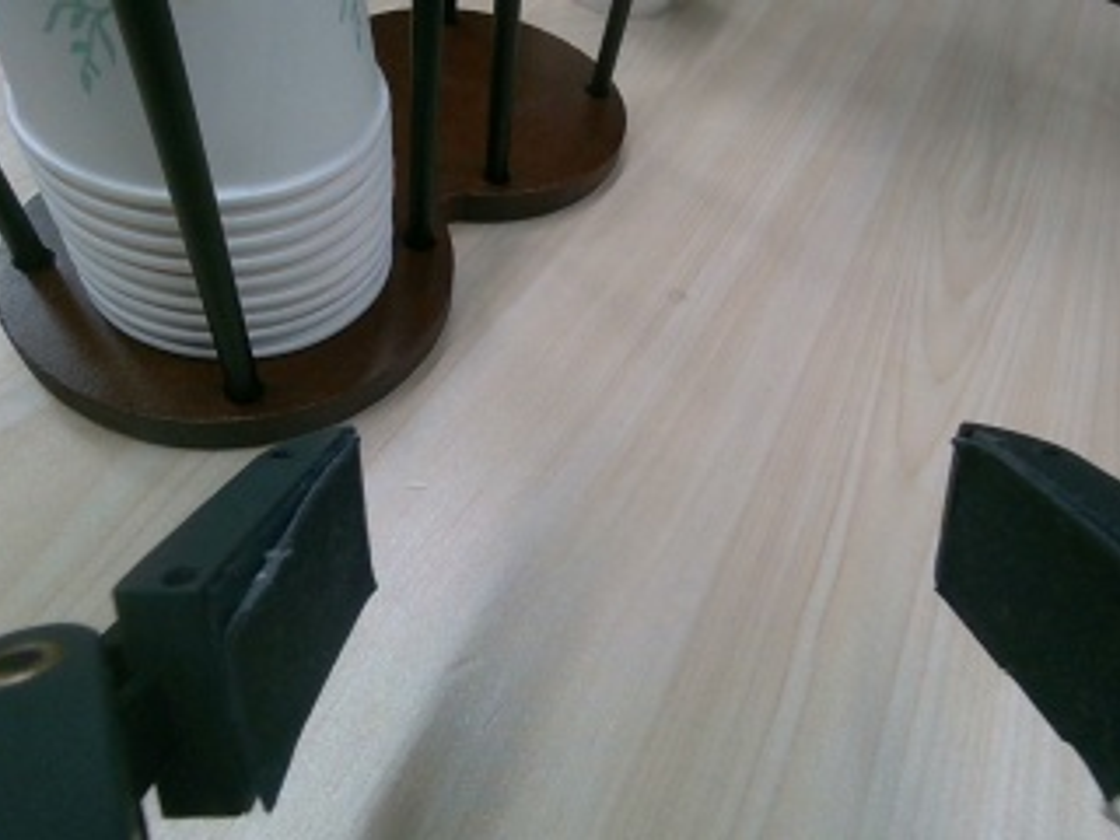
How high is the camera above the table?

15.5 cm

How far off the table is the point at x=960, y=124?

0.0 cm

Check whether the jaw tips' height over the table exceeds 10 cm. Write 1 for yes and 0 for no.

0

